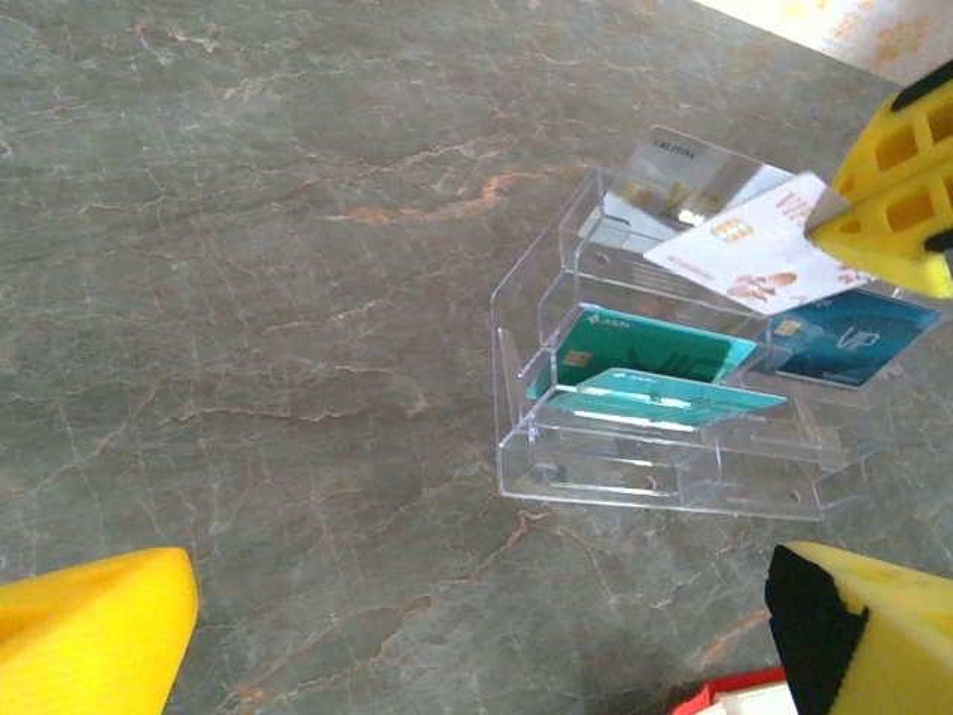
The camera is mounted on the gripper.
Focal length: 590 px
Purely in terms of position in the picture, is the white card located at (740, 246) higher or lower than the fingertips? Higher.
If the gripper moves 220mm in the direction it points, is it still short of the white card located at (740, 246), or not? No.
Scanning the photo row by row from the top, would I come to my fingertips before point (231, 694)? Yes.
